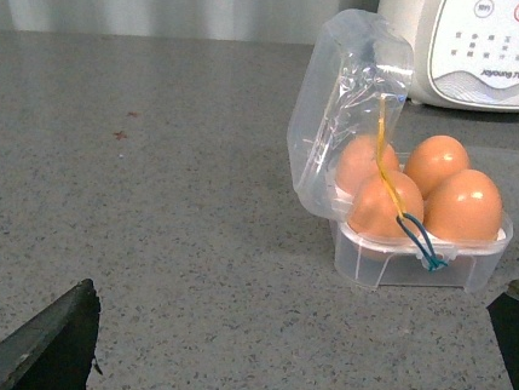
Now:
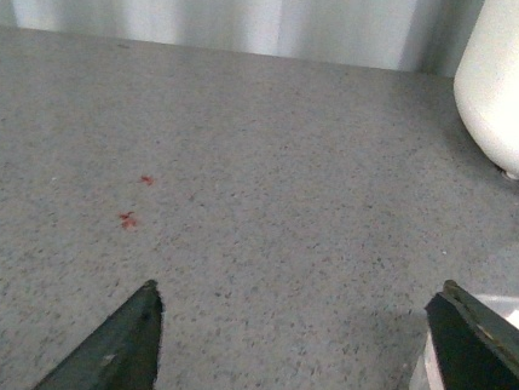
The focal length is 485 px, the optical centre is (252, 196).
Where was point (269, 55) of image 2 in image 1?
[228, 40]
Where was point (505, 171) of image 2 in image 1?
[410, 99]
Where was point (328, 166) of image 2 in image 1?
[272, 102]
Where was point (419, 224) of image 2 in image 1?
hidden
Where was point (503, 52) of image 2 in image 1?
[395, 5]
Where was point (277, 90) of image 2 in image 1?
[234, 61]
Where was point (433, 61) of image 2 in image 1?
hidden
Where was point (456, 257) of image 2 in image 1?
hidden
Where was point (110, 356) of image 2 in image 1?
on the gripper
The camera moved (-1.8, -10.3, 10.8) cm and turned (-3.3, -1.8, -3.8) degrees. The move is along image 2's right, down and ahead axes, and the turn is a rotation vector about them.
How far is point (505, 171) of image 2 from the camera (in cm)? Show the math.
Match in image 1: (410, 99)
Lens distortion: small
Corrected for the turn = (410, 99) rotated by (3.3, 1.8, 3.8) degrees = (436, 80)
Disparity in y = 80 − 171 = -91 px
Pixels from centre = 80 − 196 = -116 px
Depth = (focal length × move down − pixels from centre × move ahead) ÷ disparity = (485 × (-10.3) − (-116) × 10.8) ÷ (-91) = (-4995.5 − (-1252.8)) ÷ (-91) = -3742.7 ÷ (-91) = 41.1 cm
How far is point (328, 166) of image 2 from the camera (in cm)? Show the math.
Match in image 1: (272, 102)
Lens distortion: small
Corrected for the turn = (272, 102) rotated by (3.3, 1.8, 3.8) degrees = (295, 75)
Disparity in y = 75 − 166 = -91 px
Pixels from centre = 75 − 196 = -121 px
Depth = (focal length × move down − pixels from centre × move ahead) ÷ disparity = (485 × (-10.3) − (-121) × 10.8) ÷ (-91) = (-4995.5 − (-1306.8)) ÷ (-91) = -3688.7 ÷ (-91) = 40.5 cm
